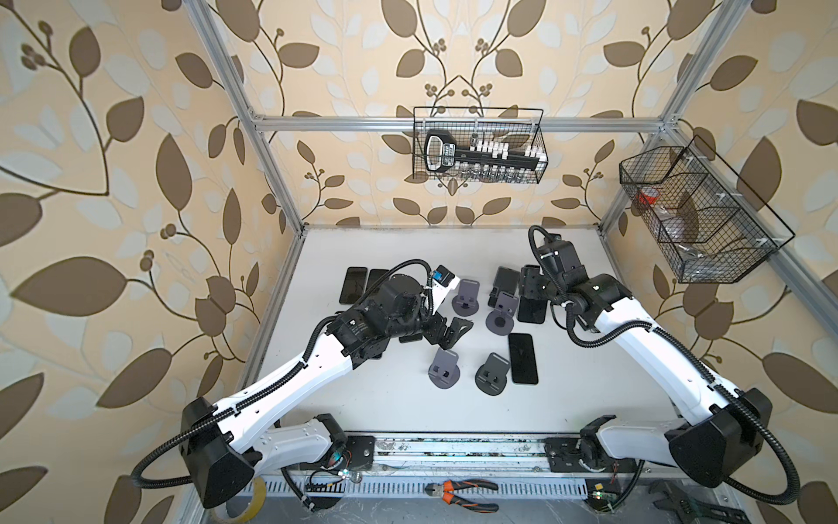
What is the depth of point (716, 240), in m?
0.74
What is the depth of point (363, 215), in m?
1.23
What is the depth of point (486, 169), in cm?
90.1
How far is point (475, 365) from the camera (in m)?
0.89
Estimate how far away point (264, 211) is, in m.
1.06
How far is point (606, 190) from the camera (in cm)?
113.6
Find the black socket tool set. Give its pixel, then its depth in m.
(442, 153), 0.862 m
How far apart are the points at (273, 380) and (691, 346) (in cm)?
99.9
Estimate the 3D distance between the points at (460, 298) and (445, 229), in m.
0.37
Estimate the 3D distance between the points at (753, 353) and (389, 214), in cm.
107.3
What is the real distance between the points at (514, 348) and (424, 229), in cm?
55.5
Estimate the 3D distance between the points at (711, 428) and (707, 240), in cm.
54.7
